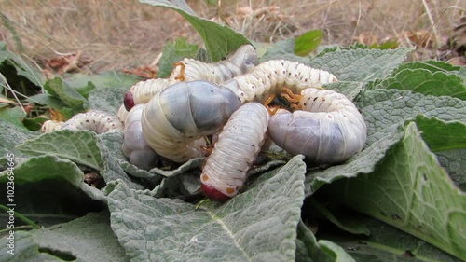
the segmented larva body near (195, 74) vs the large green leaf near (212, 222) closest: The large green leaf.
z offset the fuzzy green leaf near (361, 63) from the stag beetle larva near (321, 127): 7.1 cm.
estimated 3D distance, pixel (95, 155) to the fuzzy green leaf near (361, 63): 12.6 cm.
shallower of pixel (237, 63) and pixel (95, 155): Pixel (95, 155).
pixel (290, 45) distance from lens: 42.1 cm.
point-to-point distance the segmented larva body near (195, 74)–the large green leaf near (212, 222): 7.6 cm.
lens-to-pixel (210, 120) distance: 25.3 cm.
